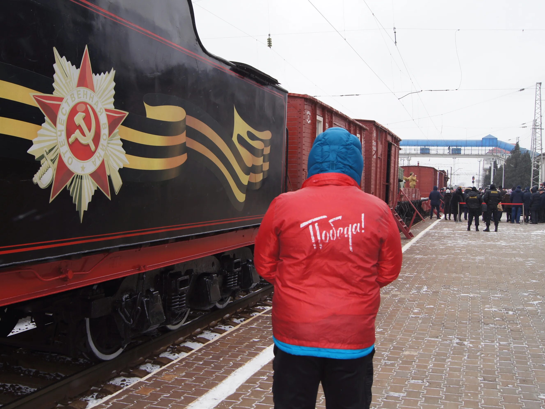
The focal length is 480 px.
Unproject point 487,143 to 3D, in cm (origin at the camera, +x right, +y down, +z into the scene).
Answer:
(3042, -858, 6947)

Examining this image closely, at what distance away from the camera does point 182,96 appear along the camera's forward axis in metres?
4.53

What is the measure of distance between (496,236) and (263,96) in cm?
1319

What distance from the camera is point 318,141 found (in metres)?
2.31

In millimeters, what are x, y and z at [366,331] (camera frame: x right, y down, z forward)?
(405, 549, 2099)

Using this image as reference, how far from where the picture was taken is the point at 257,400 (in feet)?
12.4

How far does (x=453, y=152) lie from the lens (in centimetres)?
6914

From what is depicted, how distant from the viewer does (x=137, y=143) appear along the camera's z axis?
3.89 meters

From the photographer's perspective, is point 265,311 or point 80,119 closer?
point 80,119

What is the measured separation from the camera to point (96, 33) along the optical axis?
11.4 feet

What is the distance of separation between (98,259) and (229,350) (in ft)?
6.44

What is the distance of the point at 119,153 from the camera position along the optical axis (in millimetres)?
3684

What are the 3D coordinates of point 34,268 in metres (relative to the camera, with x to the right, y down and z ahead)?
(-1.51, 0.41, 3.03)

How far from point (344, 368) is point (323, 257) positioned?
0.48 m

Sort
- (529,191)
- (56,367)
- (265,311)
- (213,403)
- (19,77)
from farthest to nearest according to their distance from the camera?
(529,191) > (265,311) > (56,367) > (213,403) > (19,77)

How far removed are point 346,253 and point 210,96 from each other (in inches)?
133

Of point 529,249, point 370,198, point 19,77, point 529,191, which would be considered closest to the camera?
point 370,198

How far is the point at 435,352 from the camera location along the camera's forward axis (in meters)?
5.05

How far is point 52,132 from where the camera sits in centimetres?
305

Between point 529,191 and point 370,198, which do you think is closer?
point 370,198

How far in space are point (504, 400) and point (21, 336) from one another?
15.3 ft

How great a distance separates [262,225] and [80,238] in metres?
1.68

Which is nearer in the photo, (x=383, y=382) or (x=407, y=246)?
(x=383, y=382)
